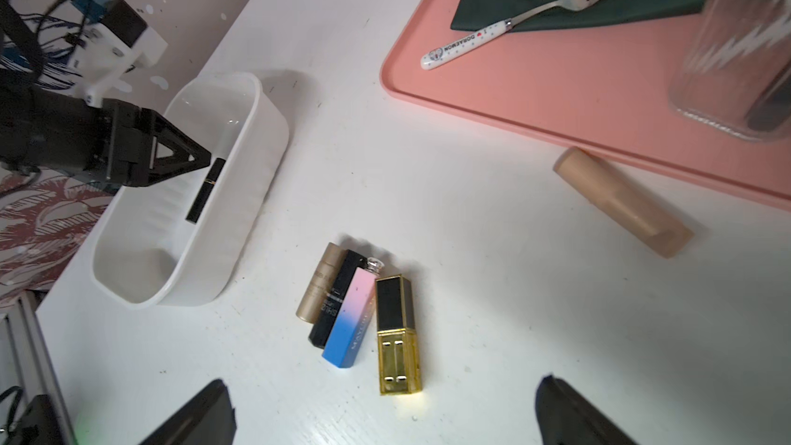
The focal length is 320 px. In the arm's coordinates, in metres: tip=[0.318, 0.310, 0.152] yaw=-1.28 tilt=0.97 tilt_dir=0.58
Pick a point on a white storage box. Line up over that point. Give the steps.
White storage box: at (164, 259)
Going straight down, the gripper lands at: (466, 385)
Offset right in the image: about -0.350 m
Offset up in the image: about 0.124 m
Image right, in the arm's axes = (cos(yaw), sin(yaw)) = (cos(-1.28), sin(-1.28)) = (0.287, -0.958)
Image up, in the arm's axes = (-sin(yaw), cos(yaw)) = (0.958, 0.287)
Move = offset right * image right + offset up * image up = -0.350 * (0.287, -0.958) + 0.124 * (0.958, 0.287) = (0.018, 0.371) m
New position = tip + move = (0.318, 0.310) + (0.018, 0.371) = (0.336, 0.681) m
Length of the move = sqrt(0.018^2 + 0.371^2) = 0.371 m
Lined up before moving (within 0.02 m)? 0.371 >= 0.02, so no
